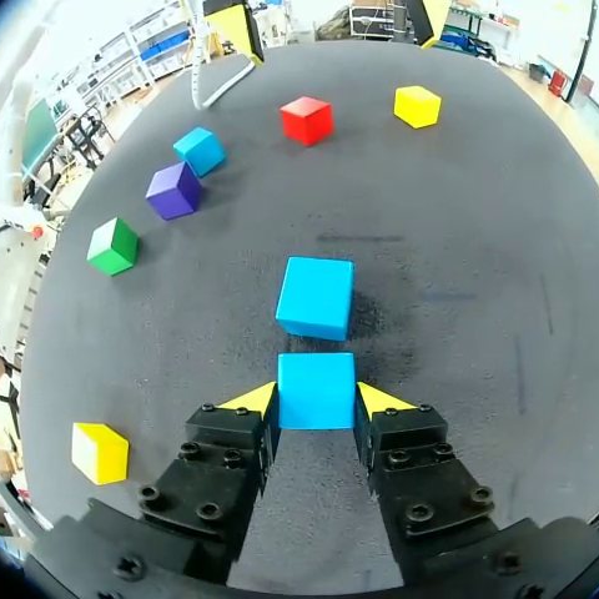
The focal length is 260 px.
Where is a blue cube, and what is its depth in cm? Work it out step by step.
Position in the image: (316, 386)
Edge pixels: (278, 391), (355, 391)
Size in the image = 355 − 278 = 77 px
True size ≈ 2.9 cm
Distance = focal length × true size ÷ size in the image = 260 × 2.9 ÷ 77 = 9.8 cm
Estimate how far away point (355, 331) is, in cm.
13.3
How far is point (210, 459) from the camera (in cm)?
5.4
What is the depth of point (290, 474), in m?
0.106
